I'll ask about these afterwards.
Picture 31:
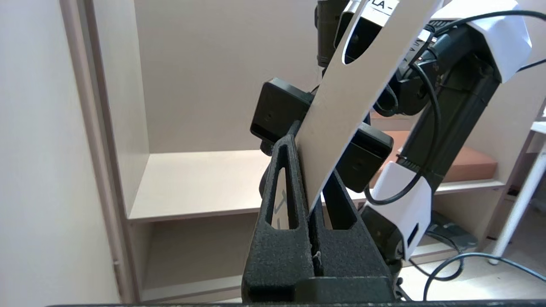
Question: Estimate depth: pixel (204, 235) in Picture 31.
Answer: 1203 mm.

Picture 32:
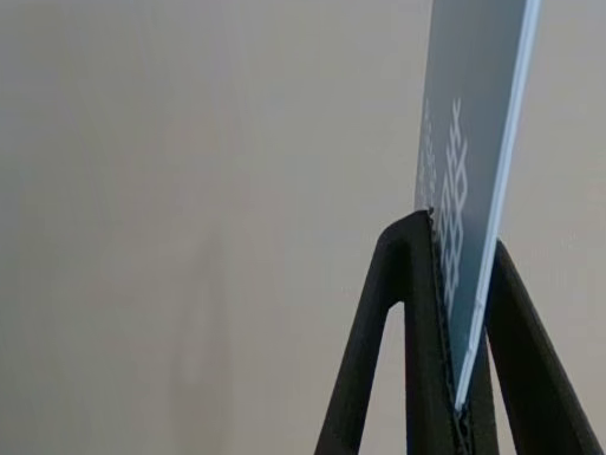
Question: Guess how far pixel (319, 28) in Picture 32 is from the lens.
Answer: 366 mm.

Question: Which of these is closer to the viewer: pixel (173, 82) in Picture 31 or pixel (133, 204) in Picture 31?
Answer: Pixel (133, 204) in Picture 31.

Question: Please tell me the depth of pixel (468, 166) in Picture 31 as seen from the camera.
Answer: 1104 mm.

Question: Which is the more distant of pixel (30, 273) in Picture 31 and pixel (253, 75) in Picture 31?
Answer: Pixel (253, 75) in Picture 31.

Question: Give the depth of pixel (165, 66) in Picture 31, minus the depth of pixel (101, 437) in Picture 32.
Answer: 316 mm.

